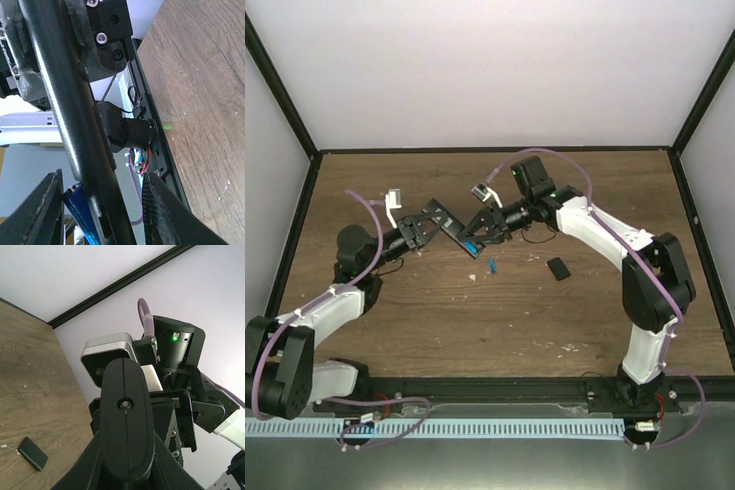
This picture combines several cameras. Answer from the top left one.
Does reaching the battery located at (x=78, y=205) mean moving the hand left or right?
To center on the battery located at (x=78, y=205), the arm must translate left.
